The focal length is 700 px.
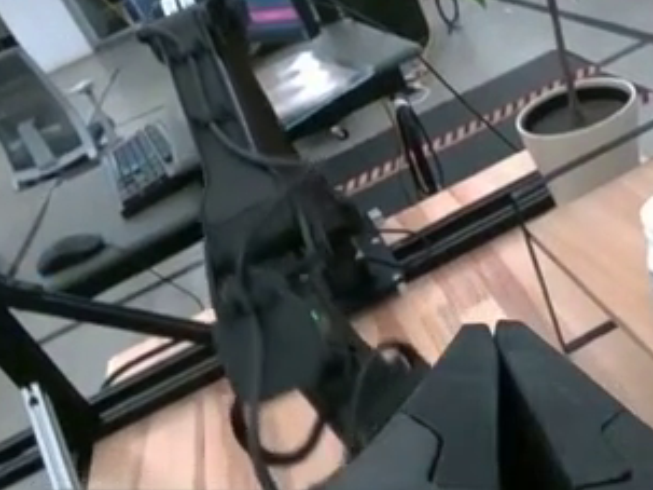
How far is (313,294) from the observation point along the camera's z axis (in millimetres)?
442

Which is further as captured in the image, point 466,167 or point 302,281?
point 466,167

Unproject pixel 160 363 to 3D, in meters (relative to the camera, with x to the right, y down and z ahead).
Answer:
(-0.211, 0.154, 0.948)

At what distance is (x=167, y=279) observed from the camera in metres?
3.11

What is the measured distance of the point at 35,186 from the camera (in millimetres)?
4096

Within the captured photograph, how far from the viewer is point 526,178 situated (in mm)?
943

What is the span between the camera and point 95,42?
5.28 m

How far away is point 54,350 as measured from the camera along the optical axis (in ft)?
10.11

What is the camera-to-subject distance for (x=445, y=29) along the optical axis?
4.99m

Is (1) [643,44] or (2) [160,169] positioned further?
(1) [643,44]

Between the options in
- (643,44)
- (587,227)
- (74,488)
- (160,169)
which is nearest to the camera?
(587,227)

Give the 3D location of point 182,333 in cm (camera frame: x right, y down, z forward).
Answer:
(-16.8, 10.6, 86.7)

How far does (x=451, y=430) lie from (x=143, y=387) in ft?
2.96

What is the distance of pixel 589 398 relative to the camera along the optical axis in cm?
7.5

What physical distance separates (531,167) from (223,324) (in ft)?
2.25

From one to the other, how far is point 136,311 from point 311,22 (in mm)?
515

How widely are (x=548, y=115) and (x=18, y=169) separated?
12.531 feet

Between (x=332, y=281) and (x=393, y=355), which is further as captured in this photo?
(x=332, y=281)

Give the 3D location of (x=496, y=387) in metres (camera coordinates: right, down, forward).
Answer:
(0.020, 0.017, 0.080)

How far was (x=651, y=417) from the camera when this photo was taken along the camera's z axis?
0.55 metres

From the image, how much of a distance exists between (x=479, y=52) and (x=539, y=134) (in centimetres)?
370.8

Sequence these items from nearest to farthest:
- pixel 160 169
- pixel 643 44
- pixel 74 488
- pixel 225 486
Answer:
1. pixel 225 486
2. pixel 74 488
3. pixel 160 169
4. pixel 643 44

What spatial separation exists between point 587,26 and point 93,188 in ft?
10.94
